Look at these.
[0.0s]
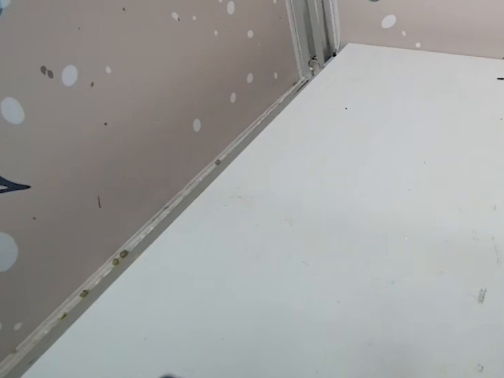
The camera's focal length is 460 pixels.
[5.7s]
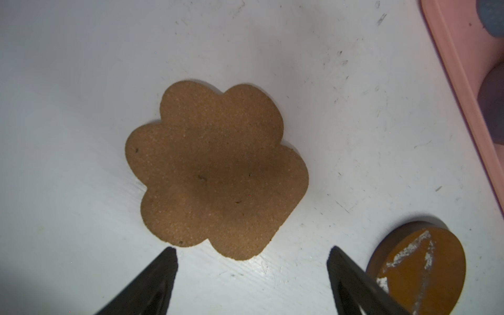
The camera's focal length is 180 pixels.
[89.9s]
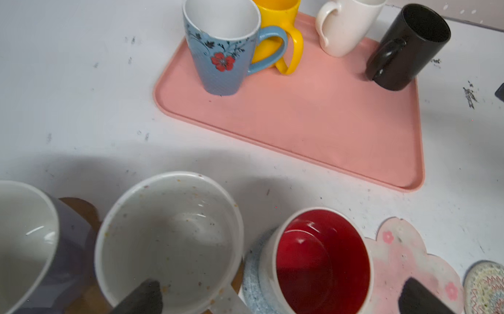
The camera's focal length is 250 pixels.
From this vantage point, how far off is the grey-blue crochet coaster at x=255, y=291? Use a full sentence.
Judging by eye, the grey-blue crochet coaster at x=255, y=291 is 252 mm from the camera.
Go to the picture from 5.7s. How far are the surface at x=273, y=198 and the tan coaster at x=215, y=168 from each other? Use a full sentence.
The distance of the surface at x=273, y=198 from the tan coaster at x=215, y=168 is about 48 mm.
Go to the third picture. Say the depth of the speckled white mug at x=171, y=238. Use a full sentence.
The camera's distance to the speckled white mug at x=171, y=238 comes out to 251 mm.
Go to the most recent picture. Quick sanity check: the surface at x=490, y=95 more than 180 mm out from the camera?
yes
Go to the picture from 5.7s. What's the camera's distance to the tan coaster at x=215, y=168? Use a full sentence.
The depth of the tan coaster at x=215, y=168 is 124 mm.
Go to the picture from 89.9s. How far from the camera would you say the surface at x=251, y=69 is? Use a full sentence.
The surface at x=251, y=69 appears at a camera distance of 335 mm.
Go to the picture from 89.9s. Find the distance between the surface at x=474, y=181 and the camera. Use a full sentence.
The picture puts the surface at x=474, y=181 at a depth of 344 mm.
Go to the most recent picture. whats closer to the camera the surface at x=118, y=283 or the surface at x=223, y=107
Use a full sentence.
Between the surface at x=118, y=283 and the surface at x=223, y=107, the lens is nearest to the surface at x=118, y=283.
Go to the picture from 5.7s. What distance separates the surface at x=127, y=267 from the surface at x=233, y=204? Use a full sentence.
A straight line from the surface at x=127, y=267 to the surface at x=233, y=204 would be 86 mm long.
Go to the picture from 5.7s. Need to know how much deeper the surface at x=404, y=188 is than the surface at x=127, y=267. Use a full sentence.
Depth-wise, the surface at x=404, y=188 exceeds the surface at x=127, y=267 by 39 mm.
